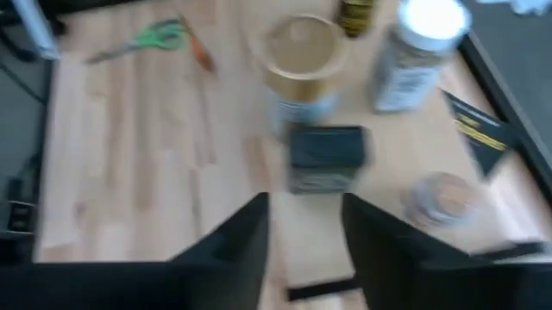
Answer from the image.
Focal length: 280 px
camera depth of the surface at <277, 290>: 36.6cm.
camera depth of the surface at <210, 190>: 41.9cm.
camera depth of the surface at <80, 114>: 47.8cm.
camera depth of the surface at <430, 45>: 19.6cm.
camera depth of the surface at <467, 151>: 26.9cm.
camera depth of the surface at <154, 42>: 52.3cm.
